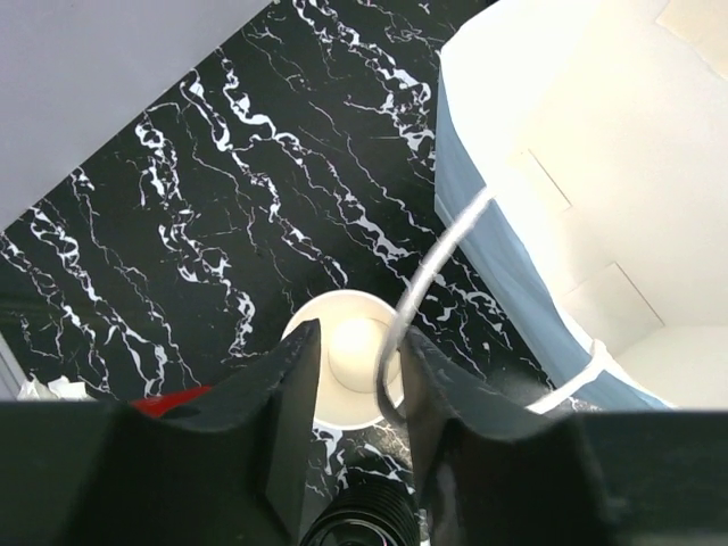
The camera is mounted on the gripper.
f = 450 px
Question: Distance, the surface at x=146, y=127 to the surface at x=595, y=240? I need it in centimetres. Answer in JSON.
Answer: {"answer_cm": 49.7}

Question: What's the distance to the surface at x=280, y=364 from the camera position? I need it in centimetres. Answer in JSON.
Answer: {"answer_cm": 10.2}

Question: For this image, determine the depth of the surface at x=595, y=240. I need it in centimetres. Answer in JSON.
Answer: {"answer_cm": 41.7}

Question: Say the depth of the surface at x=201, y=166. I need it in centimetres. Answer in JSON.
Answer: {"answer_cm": 48.9}

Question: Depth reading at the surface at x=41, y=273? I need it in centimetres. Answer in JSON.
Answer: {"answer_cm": 50.0}

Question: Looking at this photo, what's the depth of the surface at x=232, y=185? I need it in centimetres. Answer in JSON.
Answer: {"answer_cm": 48.0}

